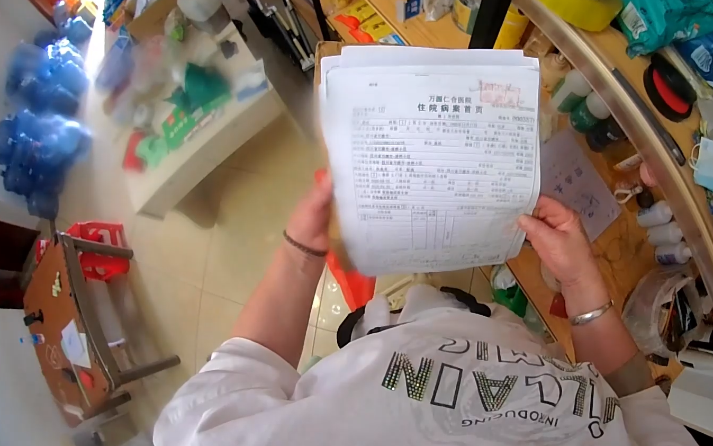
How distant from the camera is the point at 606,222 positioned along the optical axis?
0.603m

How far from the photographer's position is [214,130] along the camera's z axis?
119.9 centimetres

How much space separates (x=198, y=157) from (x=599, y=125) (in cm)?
137.4

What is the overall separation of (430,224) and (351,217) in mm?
88

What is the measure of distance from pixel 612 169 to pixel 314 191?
72.1 cm

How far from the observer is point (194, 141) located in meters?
1.182

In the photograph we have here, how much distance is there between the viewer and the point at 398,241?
0.386 metres

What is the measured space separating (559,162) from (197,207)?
200.9cm

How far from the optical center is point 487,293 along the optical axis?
4.943ft

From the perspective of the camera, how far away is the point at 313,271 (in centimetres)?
40.2

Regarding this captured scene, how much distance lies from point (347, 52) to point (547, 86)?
0.620 meters

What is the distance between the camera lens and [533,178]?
293 millimetres

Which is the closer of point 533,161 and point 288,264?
point 533,161

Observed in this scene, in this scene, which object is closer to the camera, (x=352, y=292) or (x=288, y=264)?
(x=288, y=264)

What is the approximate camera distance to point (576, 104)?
584 millimetres

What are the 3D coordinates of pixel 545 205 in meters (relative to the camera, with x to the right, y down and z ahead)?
(0.208, -0.018, 0.319)

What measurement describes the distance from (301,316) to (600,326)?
0.355 meters

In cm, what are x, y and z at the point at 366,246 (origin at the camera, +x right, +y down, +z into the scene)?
(1.3, 2.8, 39.8)

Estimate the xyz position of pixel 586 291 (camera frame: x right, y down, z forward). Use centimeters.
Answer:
(25.4, 8.2, 29.6)

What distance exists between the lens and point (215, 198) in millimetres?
1939

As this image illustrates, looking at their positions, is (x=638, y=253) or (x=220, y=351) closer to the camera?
(x=220, y=351)
